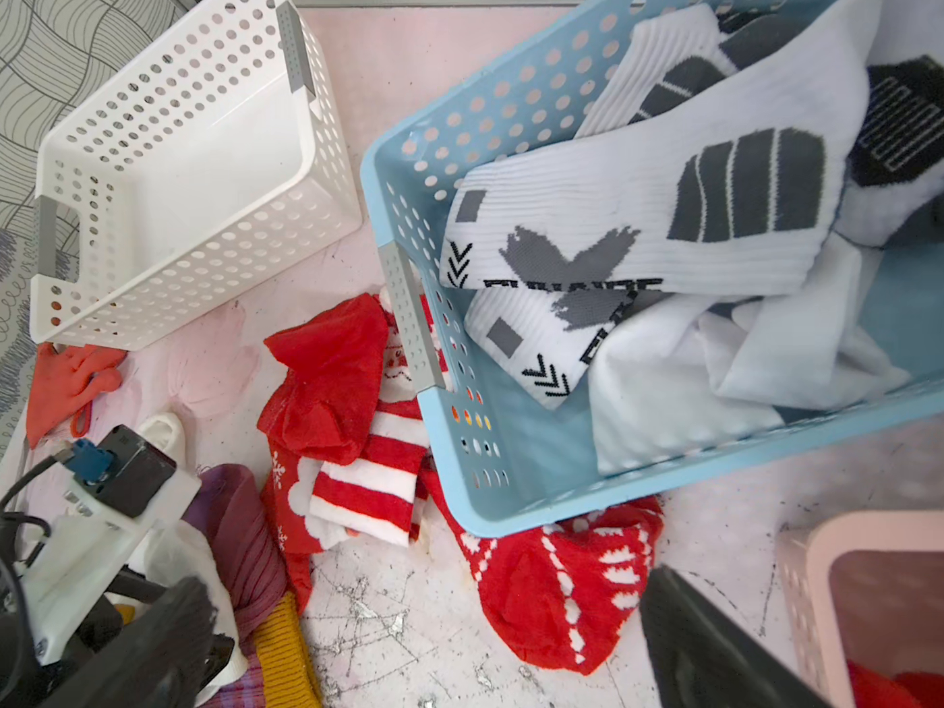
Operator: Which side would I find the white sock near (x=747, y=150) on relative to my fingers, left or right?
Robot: right
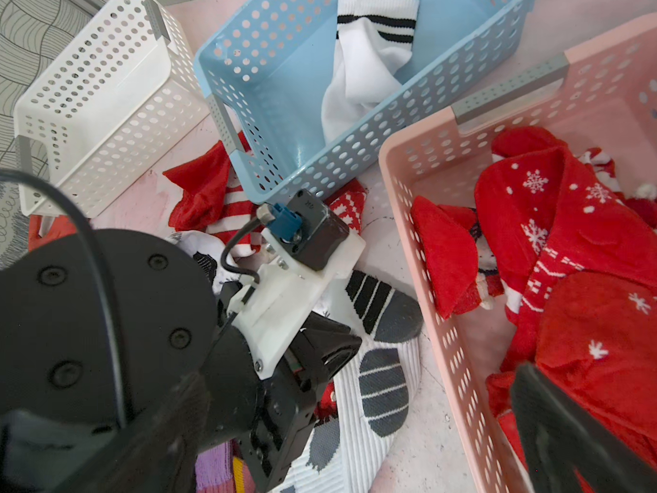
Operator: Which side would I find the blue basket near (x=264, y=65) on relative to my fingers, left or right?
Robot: left
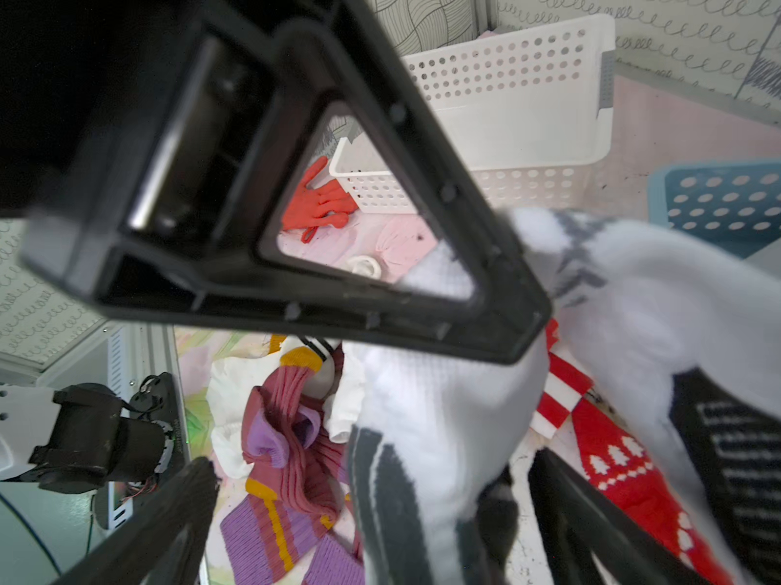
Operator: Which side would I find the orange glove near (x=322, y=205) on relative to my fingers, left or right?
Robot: left
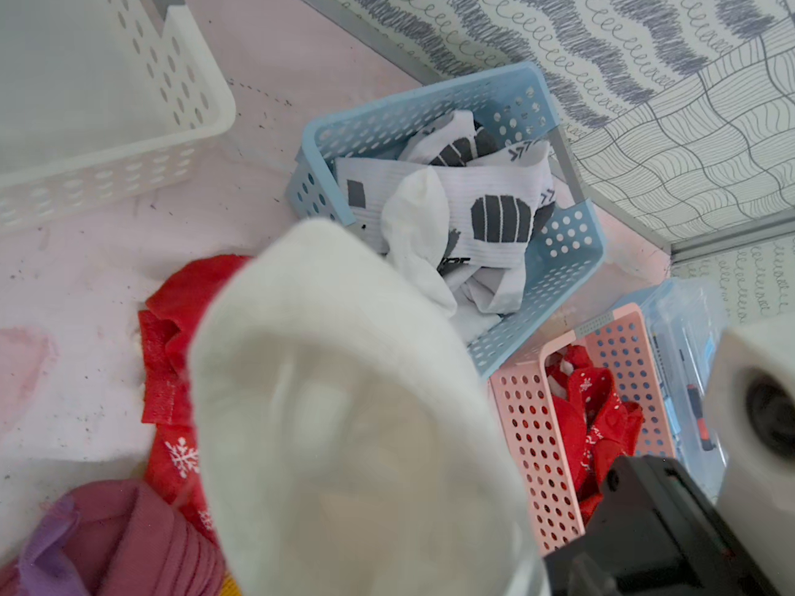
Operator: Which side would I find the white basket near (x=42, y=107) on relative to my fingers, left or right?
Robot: left
